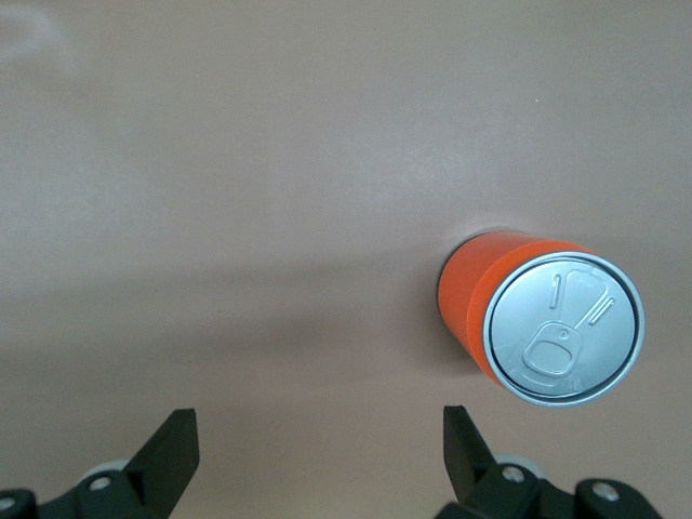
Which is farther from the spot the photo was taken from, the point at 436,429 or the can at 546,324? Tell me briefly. That's the point at 436,429.
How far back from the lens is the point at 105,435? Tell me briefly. Roughly 67.8 cm from the viewpoint.
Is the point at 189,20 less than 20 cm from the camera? no
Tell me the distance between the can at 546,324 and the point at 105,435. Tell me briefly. The distance is about 68.7 cm.
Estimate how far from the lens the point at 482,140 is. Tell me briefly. Close to 60.1 cm.
